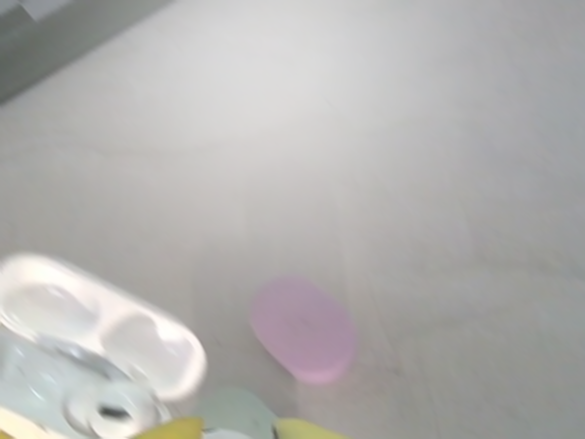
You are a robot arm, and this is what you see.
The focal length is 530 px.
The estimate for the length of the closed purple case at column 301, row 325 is 6.0 cm.
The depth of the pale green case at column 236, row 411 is 24.8 cm.
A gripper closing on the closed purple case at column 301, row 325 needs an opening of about 4.1 cm.
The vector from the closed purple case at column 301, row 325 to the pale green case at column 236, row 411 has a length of 5.3 cm.
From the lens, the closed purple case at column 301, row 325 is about 26.4 cm away.
